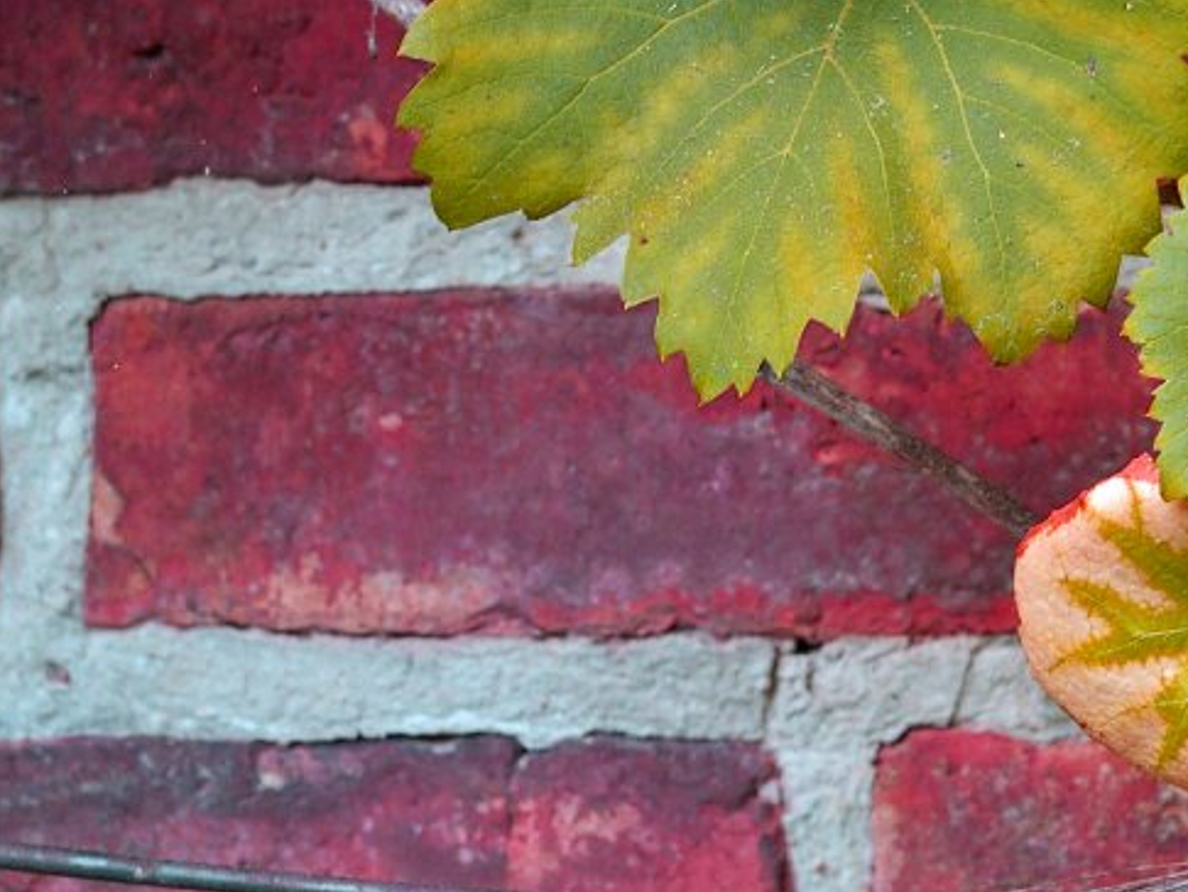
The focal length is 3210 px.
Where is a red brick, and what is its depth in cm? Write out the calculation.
Position in the image: (557, 474)
Edges: (101, 466), (1115, 466)
Size in pixels = 1115 − 101 = 1014 px
Actual size ≈ 20.7 cm
Distance = focal length × actual size / size in pixels = 3210 × 20.7 / 1014 = 65.5 cm
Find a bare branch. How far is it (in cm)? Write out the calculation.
Position in the image: (905, 447)
Edges: (765, 368), (1034, 523)
Size in pixels = √((1034 − 765)² + (523 − 368)²) = 310 px
Actual size ≈ 5.7 cm
Distance = focal length × actual size / size in pixels = 3210 × 5.7 / 310 = 59.0 cm
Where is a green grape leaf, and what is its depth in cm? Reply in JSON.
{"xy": [814, 28], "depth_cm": 55.7}
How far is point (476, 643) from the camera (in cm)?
66.0
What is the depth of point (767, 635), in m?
0.661
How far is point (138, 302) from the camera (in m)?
0.653
